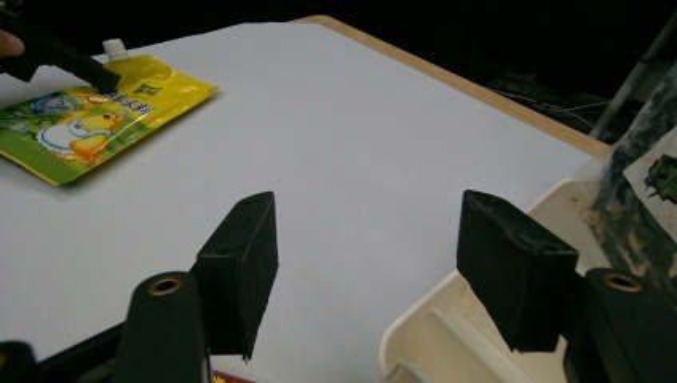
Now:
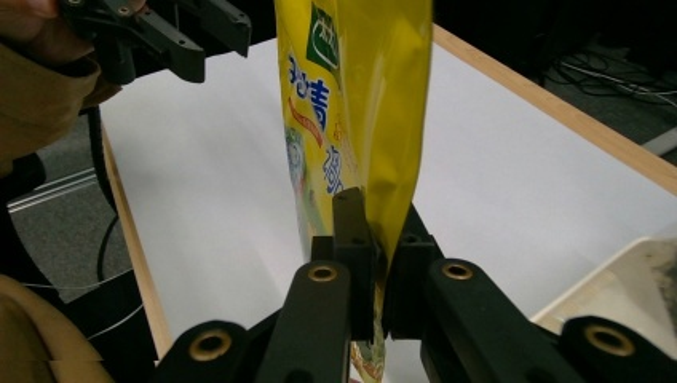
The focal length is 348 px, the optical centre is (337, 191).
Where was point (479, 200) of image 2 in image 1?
[402, 170]
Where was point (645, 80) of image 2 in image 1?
[554, 99]
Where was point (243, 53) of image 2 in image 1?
moved
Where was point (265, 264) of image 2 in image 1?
[145, 254]
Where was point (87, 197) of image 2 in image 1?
out of view
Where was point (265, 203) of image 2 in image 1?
[154, 189]
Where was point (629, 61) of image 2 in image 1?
[539, 84]
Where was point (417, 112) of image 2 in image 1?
moved
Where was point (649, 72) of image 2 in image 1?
[556, 93]
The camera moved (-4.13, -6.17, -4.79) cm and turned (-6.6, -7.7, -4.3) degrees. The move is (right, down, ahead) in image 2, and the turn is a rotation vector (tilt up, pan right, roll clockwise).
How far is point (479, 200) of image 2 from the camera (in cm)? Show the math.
In image 1: (402, 170)
Lens distortion: small
Corrected for the turn = (402, 170) rotated by (6.6, 7.7, 4.3) degrees = (456, 135)
Parallax in y = 135 - 200 = -65 px
Pixels from centre = 135 - 191 = -56 px
Depth = (focal length × move down - pixels from centre × move ahead) / parallax = (348 × (-6.17) - (-56) × (-4.79)) / (-65) = (-2147.16 - 268.24) / (-65) = -2415.4 / (-65) = 37.2 cm
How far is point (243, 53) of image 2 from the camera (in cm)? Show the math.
In image 1: it moved, so can't triangulate
Depth by eye ≈ 23.2 cm
